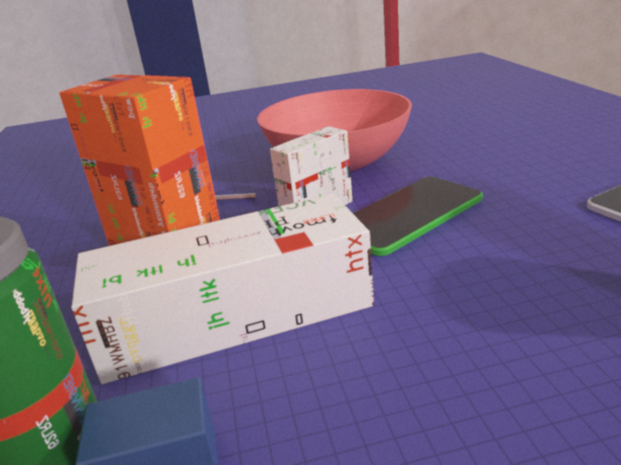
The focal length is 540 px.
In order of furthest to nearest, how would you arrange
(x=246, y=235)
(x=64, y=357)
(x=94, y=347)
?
(x=246, y=235), (x=94, y=347), (x=64, y=357)

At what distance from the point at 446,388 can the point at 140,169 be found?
0.284 metres

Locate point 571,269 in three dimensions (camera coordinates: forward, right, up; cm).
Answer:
(42.7, 20.6, -2.9)

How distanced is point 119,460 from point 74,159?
2.084ft

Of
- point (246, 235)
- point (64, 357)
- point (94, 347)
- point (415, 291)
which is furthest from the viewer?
point (415, 291)

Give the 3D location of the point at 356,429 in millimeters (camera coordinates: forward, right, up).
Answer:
(311, 27, -114)

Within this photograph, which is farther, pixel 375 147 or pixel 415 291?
pixel 375 147

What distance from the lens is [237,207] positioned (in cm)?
59.3

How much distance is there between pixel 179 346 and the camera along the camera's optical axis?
1.220 ft

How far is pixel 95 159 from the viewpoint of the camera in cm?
46.1

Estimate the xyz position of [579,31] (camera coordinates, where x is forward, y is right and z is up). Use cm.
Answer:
(254.5, 126.4, 94.7)

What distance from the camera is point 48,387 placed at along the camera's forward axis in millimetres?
274

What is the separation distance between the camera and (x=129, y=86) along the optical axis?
0.435 meters

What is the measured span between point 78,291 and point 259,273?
0.117 metres

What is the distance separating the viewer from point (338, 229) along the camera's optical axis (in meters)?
0.387

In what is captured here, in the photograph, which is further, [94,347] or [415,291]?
[415,291]

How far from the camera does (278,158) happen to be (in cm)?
51.0

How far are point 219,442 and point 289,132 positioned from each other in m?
0.472

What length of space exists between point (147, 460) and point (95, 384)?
4.88 inches

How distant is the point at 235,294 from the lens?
0.368 m

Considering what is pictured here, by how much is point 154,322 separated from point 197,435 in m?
0.112

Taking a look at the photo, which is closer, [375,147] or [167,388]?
[167,388]

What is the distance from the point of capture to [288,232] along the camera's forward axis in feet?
1.278
